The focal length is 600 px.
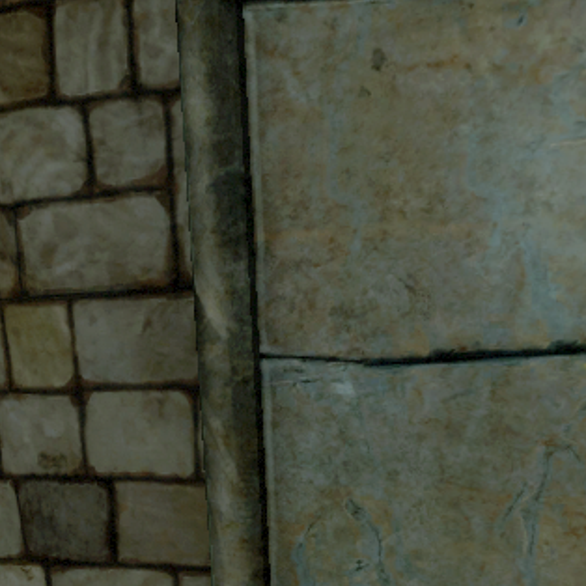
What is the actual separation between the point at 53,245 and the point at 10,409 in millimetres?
641

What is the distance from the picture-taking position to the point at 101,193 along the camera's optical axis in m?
2.06

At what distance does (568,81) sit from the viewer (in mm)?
936

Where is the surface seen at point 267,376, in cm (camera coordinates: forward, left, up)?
(96, 5, -14)

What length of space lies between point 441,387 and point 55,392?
159cm

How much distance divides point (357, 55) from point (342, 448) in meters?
0.59

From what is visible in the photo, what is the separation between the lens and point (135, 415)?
2.05m

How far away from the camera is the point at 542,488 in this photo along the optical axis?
0.93 meters

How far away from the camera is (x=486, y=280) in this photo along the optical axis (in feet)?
3.09

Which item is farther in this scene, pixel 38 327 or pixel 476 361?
pixel 38 327

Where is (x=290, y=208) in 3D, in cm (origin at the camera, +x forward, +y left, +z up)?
(96, 1, 12)

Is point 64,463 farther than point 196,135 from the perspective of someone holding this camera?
Yes

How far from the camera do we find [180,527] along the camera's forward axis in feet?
6.69

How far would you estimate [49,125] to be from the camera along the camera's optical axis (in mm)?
2084

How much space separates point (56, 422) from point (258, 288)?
1.46 meters

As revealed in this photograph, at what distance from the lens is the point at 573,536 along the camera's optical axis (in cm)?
93

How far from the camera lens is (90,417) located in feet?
6.76

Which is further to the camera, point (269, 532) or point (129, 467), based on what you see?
point (129, 467)

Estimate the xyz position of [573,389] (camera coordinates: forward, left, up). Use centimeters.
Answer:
(93, -40, -15)

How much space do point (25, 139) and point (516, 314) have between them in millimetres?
1803

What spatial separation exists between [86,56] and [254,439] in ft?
5.38
